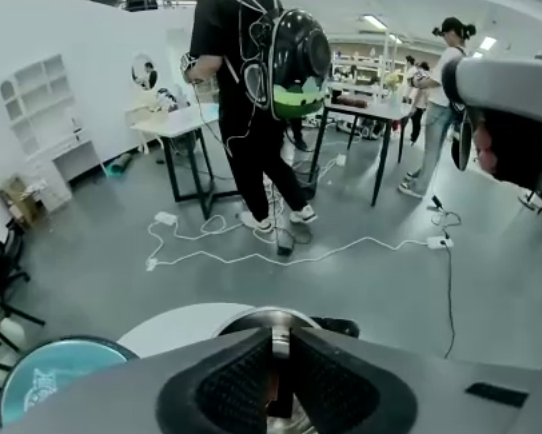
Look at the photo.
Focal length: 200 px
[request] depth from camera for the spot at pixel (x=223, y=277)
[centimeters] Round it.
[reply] 130 centimeters
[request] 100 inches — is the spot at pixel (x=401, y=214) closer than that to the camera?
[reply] Yes
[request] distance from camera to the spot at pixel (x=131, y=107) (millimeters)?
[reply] 3112 millimeters
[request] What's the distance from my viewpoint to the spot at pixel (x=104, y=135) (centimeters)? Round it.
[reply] 287 centimeters
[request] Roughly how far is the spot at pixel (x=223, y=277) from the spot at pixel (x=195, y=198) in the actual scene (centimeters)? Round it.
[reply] 104 centimeters
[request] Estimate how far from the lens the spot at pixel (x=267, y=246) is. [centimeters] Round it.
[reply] 148 centimeters
